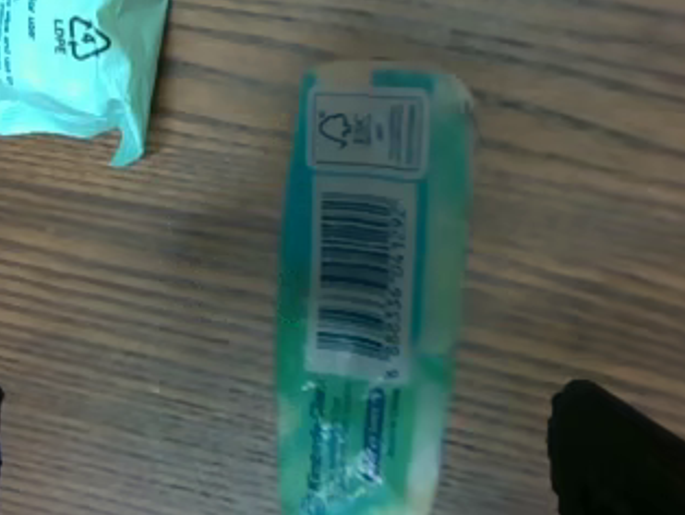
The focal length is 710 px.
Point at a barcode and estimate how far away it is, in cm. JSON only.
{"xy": [358, 319], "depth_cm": 11.0}
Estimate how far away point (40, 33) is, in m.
0.139
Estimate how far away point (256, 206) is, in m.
0.161
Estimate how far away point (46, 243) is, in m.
0.168
